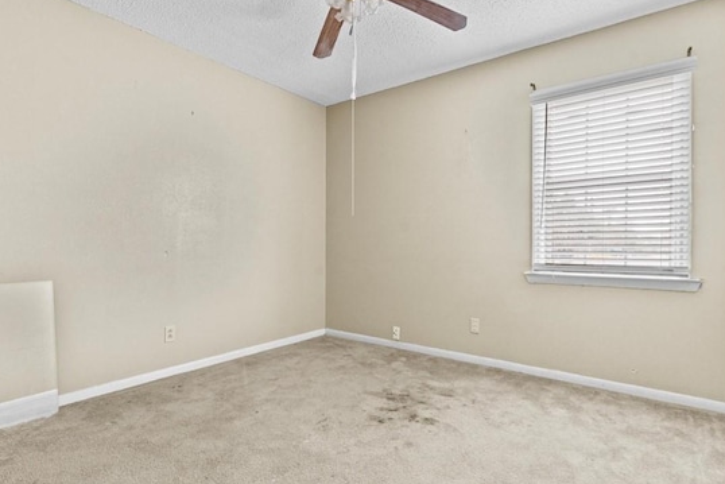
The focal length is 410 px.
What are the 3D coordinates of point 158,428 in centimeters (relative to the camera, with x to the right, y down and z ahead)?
(-114, 104, 225)

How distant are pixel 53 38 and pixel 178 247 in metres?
1.53

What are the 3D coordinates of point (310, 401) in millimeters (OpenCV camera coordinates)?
(-340, 1049, 2646)

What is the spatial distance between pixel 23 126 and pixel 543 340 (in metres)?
3.79

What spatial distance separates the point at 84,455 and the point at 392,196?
3.06 metres

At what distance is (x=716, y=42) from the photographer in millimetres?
2550

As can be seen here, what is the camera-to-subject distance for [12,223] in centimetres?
243

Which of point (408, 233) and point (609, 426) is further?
point (408, 233)

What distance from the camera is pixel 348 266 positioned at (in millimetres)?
4393

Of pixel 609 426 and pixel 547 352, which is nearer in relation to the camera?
pixel 609 426

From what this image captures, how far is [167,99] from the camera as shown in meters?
3.20

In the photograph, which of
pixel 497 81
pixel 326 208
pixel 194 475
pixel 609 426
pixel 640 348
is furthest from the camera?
pixel 326 208

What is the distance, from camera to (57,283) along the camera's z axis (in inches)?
102

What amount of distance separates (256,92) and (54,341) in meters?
2.59

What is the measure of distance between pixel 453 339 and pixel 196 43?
3214 millimetres

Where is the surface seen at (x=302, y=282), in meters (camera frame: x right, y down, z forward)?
(-0.64, 0.44, 4.36)

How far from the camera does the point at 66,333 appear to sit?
263 cm

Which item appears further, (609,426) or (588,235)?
(588,235)

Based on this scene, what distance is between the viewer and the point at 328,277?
4.58 meters

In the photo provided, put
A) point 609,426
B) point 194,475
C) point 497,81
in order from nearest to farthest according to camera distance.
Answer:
point 194,475
point 609,426
point 497,81

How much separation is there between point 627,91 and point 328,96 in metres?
2.67

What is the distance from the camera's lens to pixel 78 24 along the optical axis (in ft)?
8.97

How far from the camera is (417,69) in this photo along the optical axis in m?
3.65
